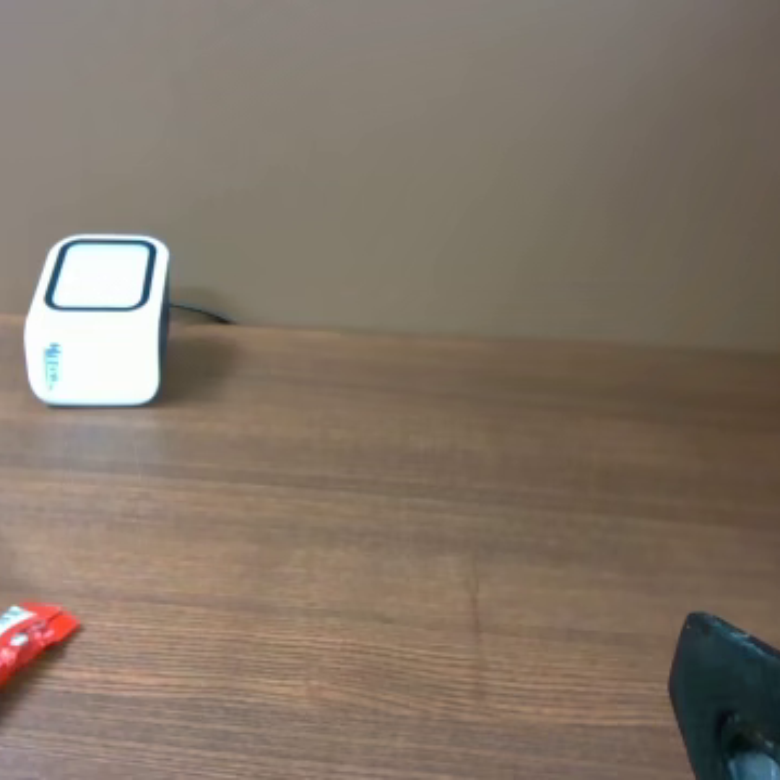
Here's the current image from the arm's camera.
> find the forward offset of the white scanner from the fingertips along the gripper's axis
38.1 cm
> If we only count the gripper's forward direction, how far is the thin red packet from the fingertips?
16.3 cm
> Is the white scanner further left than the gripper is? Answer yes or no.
Yes
